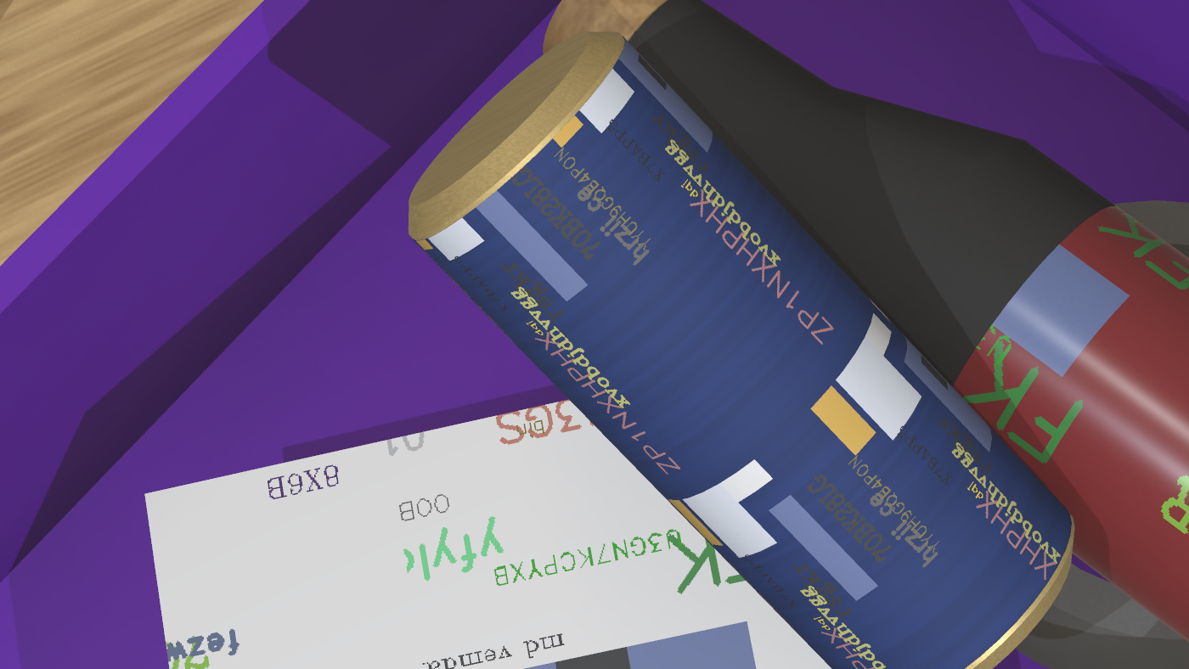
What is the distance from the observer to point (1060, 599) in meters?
0.690

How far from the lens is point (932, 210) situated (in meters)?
0.654

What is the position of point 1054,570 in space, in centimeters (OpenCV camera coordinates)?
(8.5, 4.3, 62.3)

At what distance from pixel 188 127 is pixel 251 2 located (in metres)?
0.142

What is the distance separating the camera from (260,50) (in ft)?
2.152

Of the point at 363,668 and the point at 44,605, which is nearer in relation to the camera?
the point at 363,668

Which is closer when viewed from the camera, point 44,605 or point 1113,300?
point 1113,300

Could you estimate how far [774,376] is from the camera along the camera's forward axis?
0.604 m

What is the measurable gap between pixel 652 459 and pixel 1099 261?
9.9 centimetres

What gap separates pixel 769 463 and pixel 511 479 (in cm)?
8.5

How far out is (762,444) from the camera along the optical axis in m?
0.606

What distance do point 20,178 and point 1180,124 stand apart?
10.45 inches

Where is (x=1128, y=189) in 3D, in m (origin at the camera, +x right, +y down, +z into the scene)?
(0.121, -0.033, 0.768)

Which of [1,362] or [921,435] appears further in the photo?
[1,362]

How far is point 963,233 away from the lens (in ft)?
2.137

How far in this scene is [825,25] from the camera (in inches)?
30.80

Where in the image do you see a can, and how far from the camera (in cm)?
[740, 367], 60.2 cm

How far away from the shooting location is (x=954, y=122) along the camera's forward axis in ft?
2.219
